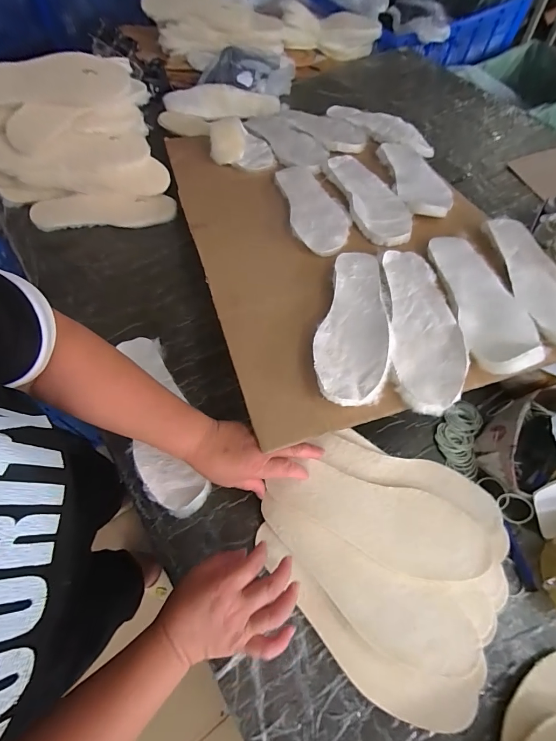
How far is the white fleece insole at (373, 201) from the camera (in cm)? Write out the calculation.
Endpoints: (332, 157), (402, 244)
Physical span ≈ 20.8 cm
Span in the image = √((402 - 332)² + (244 - 157)²) = 112 px
Focal length ≈ 370 px
Distance from the camera = focal length · physical span / span in the image = 370 · 20.8 / 112 = 68.7 cm
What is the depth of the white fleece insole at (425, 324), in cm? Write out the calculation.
Endpoints: (419, 255), (435, 416)
Physical span ≈ 21.7 cm
Span in the image = √((435 - 419)² + (416 - 255)²) = 162 px
Distance from the camera = focal length · physical span / span in the image = 370 · 21.7 / 162 = 49.6 cm
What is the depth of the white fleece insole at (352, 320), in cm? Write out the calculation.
Endpoints: (362, 252), (345, 406)
Physical span ≈ 21.1 cm
Span in the image = √((362 - 345)² + (406 - 252)²) = 155 px
Distance from the camera = focal length · physical span / span in the image = 370 · 21.1 / 155 = 50.4 cm
